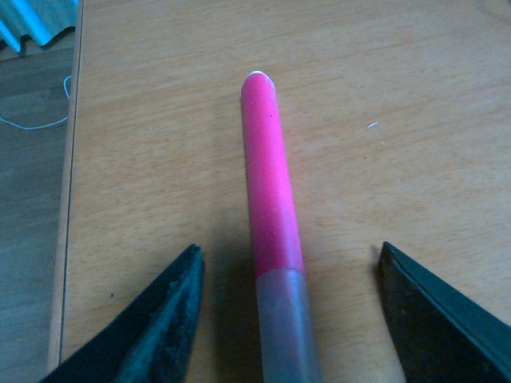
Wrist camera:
1. Distance of the pink marker at x=288, y=342 from the gripper fingertips?
Options: 0.012 meters | 0.025 meters
0.025 meters
